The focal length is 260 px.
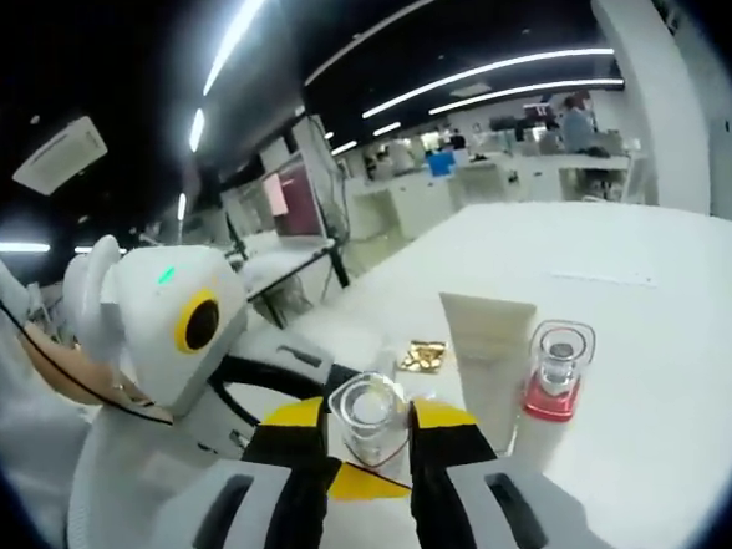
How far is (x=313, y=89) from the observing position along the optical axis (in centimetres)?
351.3

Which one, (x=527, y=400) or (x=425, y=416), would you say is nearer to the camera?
(x=425, y=416)

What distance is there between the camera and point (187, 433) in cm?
9.1

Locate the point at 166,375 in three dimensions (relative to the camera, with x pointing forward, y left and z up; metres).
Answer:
(0.078, 0.081, -0.039)

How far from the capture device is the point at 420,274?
0.637 metres

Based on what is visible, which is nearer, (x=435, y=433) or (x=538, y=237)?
(x=435, y=433)

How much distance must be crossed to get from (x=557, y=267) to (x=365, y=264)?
254.7 cm

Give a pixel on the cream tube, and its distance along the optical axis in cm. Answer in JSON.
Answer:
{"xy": [486, 359], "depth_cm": 14.6}

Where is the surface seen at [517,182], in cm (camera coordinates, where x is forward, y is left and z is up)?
(192.4, -130.4, 81.3)

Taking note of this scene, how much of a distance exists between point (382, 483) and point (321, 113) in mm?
5509

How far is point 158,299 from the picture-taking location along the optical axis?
73mm

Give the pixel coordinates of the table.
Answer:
(672, 321)

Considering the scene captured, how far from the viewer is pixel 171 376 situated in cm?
8.0

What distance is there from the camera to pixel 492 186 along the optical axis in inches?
69.00

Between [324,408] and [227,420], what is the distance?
55 millimetres

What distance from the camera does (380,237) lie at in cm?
379.6

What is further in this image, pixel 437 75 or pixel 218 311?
pixel 437 75

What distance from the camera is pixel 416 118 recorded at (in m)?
4.557

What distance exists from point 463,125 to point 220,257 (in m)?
5.618
